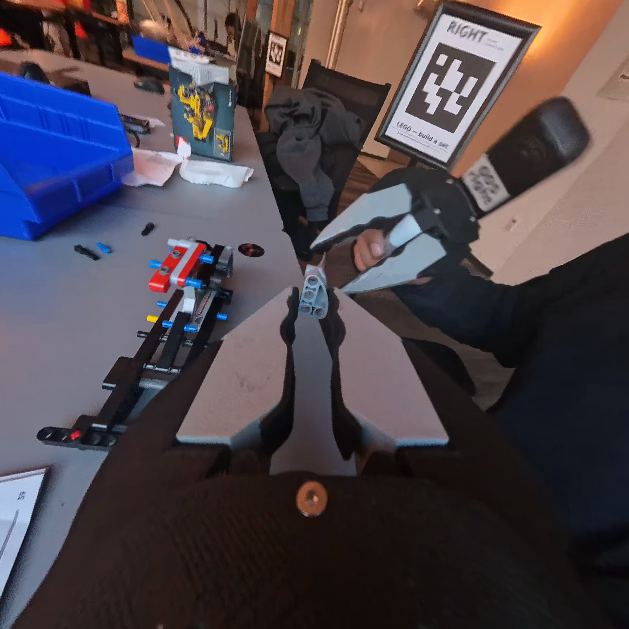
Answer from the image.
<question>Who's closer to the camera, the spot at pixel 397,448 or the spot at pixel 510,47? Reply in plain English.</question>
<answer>Should be the spot at pixel 397,448.</answer>
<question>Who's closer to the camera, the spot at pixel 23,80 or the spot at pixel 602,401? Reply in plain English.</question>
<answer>Should be the spot at pixel 602,401.</answer>
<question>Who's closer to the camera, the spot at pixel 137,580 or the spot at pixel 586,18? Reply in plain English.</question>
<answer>Should be the spot at pixel 137,580.</answer>
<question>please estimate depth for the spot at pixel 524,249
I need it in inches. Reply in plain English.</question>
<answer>I'd estimate 87.2 inches.</answer>
